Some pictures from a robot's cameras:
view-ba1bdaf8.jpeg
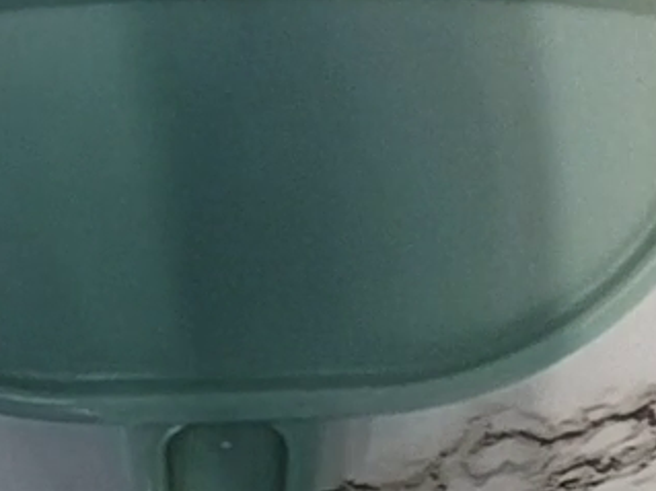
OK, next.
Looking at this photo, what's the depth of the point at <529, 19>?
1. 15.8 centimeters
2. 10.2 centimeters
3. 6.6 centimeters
3
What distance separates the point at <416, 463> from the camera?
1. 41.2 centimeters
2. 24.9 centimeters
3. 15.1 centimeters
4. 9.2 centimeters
4
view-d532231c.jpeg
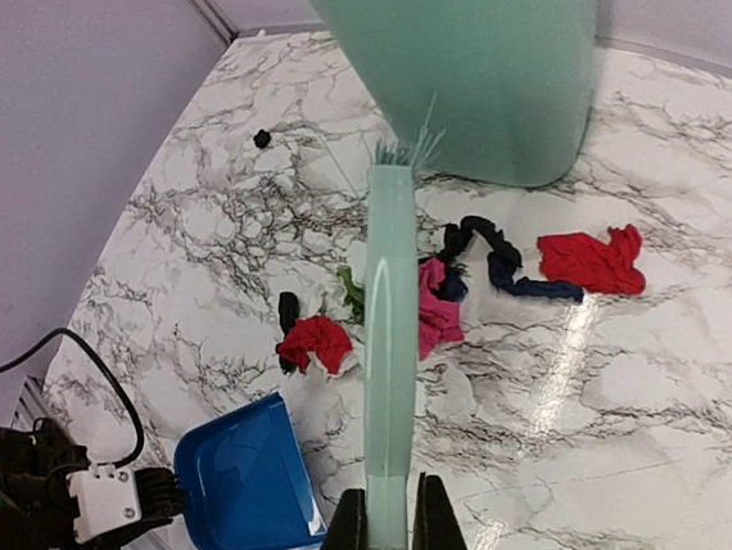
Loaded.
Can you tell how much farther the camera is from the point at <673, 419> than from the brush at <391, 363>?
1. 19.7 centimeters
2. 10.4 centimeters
1
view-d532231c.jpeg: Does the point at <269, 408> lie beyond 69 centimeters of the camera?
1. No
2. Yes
1
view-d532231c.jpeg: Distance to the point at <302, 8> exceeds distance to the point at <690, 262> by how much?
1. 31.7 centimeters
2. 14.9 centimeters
1
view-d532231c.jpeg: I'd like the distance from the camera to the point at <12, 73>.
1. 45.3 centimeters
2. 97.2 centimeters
1
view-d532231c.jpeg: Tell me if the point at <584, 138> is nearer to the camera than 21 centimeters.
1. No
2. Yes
1
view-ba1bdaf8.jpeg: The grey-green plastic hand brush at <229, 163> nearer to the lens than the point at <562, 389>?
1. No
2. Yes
2
